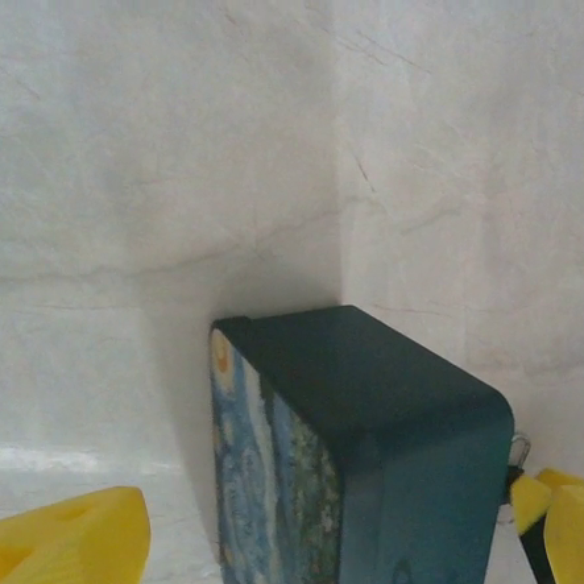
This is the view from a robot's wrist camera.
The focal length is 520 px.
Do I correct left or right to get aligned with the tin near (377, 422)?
Right.
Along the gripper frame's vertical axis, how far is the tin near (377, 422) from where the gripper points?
30 mm down.
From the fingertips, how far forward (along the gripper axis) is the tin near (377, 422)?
66 mm.
